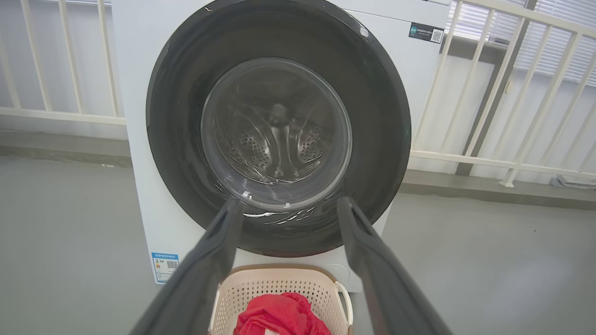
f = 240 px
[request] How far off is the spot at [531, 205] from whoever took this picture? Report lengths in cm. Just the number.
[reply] 155.9
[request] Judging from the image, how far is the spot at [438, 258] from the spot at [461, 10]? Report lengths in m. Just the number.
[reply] 1.320
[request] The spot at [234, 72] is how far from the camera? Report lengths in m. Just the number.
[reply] 0.468
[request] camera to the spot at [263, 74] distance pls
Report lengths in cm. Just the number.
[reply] 48.0
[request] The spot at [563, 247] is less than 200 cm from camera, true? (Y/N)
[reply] Y
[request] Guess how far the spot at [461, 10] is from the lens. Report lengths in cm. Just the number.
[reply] 129.4
